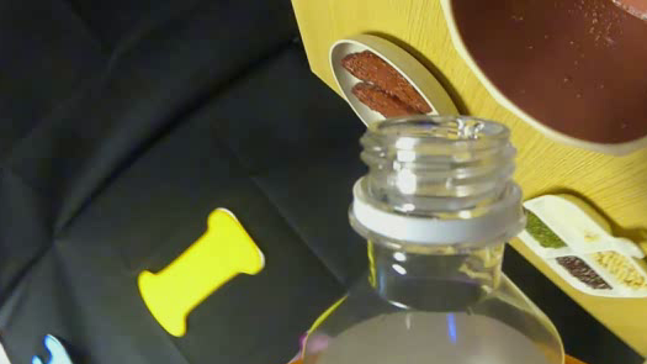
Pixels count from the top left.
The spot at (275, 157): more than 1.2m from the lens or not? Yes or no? no
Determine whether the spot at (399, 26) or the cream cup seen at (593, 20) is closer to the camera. the cream cup seen at (593, 20)
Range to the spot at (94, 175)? 90cm
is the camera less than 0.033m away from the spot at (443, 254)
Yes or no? no
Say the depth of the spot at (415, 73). 33cm
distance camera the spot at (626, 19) 12cm
